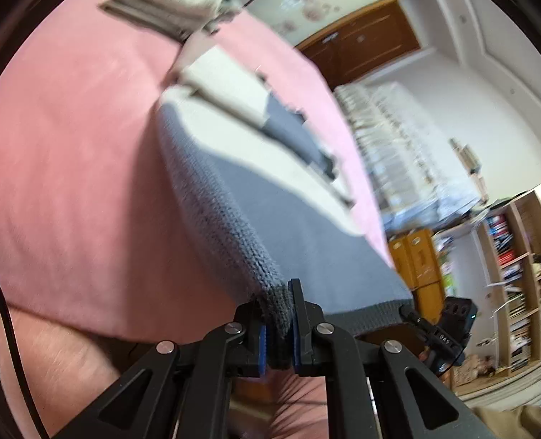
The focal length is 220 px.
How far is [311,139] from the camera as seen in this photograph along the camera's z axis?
16.30 inches

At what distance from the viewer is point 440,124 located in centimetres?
159.4

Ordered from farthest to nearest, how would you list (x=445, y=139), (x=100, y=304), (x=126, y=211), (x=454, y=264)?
1. (x=445, y=139)
2. (x=454, y=264)
3. (x=126, y=211)
4. (x=100, y=304)

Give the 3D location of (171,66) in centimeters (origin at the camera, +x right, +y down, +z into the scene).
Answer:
(-13.0, -20.3, 21.6)

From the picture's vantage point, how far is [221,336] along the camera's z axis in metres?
0.070

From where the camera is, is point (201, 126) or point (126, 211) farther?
point (201, 126)

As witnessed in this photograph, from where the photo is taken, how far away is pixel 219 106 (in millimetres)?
251

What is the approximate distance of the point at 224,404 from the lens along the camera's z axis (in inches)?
1.72

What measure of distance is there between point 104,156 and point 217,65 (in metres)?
0.229

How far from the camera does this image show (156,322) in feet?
0.419

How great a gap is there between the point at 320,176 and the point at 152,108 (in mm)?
312

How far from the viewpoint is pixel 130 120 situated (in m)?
0.149

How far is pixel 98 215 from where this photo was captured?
0.110 m

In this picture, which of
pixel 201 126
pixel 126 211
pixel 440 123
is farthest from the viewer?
pixel 440 123

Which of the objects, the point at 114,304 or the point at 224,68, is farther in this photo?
the point at 224,68

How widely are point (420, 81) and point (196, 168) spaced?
10.506 feet

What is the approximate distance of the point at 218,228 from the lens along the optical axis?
0.334ft

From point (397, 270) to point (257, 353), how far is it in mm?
1394

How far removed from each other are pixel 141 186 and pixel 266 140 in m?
0.205

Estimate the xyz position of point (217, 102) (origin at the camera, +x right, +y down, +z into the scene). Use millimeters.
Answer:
(-68, -149, 246)

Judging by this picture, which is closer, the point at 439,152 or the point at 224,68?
the point at 224,68

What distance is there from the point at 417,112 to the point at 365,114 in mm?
540

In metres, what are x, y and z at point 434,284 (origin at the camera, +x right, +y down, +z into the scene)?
(0.944, 0.360, 0.968)
